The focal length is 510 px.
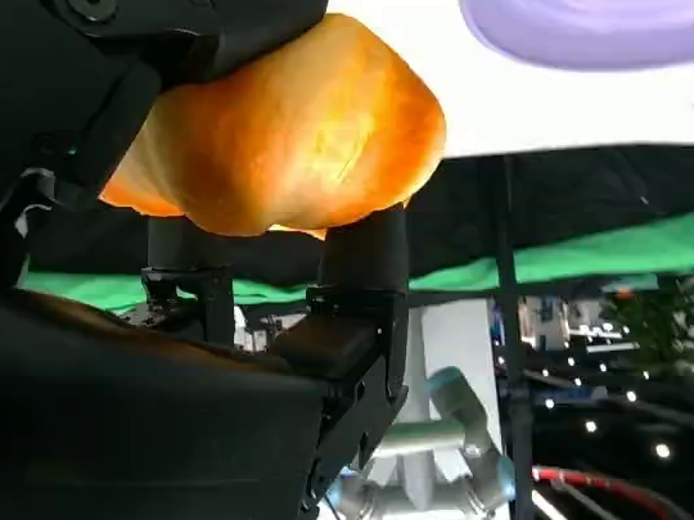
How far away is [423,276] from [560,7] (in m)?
0.555

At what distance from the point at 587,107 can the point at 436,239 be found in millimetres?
386

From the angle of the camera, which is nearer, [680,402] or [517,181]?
[517,181]

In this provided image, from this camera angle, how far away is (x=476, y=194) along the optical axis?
73.9 centimetres

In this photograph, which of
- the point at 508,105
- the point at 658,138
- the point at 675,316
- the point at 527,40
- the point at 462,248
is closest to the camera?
the point at 527,40

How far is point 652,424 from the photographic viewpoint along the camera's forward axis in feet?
15.552

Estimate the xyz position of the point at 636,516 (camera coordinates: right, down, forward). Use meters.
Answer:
(2.284, 2.034, 4.068)

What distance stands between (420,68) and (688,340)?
475.5 cm

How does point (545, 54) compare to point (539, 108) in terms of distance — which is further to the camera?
point (539, 108)

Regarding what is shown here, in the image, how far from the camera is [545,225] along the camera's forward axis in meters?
0.749

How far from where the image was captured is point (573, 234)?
2.462 feet

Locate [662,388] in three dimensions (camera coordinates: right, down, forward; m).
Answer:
(2.891, 1.182, 4.738)

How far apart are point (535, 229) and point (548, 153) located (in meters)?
0.110

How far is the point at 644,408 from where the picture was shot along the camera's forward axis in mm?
4768

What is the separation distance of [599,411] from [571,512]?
103.9 cm

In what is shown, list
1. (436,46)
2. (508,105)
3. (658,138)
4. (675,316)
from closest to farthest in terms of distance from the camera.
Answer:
(436,46), (508,105), (658,138), (675,316)

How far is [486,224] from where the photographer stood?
74.3cm

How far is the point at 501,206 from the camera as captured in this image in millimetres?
740

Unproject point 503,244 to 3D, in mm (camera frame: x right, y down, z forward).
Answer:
(225, -23, 739)

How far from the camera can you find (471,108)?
32.1 centimetres

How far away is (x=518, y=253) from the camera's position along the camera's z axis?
75.8 centimetres

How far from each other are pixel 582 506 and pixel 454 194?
4465 mm

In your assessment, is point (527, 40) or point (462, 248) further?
point (462, 248)
